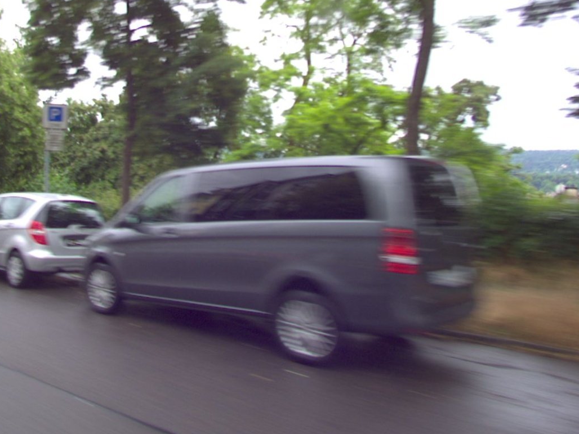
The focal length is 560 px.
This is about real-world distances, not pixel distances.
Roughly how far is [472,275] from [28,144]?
21.8 meters

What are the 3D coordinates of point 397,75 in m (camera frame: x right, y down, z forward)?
(5.11, -6.66, 27.89)

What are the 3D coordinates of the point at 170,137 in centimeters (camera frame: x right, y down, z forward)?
(-231, -150, 1070)

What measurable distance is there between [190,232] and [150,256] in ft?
2.21

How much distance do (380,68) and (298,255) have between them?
20.2m

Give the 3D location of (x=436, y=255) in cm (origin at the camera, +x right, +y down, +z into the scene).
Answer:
(116, 30, 478)

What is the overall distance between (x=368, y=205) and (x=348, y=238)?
0.33m

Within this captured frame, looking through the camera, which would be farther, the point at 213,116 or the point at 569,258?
the point at 213,116

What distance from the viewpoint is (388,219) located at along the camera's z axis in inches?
188

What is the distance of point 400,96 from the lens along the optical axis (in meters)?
15.1

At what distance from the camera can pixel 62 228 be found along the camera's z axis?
883cm

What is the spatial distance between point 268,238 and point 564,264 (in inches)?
280

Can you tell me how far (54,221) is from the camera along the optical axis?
8.67 metres

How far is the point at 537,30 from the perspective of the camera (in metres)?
6.35

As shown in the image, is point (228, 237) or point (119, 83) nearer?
point (228, 237)

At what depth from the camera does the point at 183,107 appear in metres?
9.86

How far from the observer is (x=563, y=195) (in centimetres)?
1102

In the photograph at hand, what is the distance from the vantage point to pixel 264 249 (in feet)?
18.0

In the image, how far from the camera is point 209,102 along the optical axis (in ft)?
32.3

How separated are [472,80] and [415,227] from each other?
18.4m

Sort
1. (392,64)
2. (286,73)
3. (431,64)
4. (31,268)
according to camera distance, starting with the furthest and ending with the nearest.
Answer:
(392,64) → (286,73) → (431,64) → (31,268)

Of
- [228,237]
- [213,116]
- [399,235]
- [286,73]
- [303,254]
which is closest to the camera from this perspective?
[399,235]

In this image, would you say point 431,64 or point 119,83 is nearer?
point 119,83
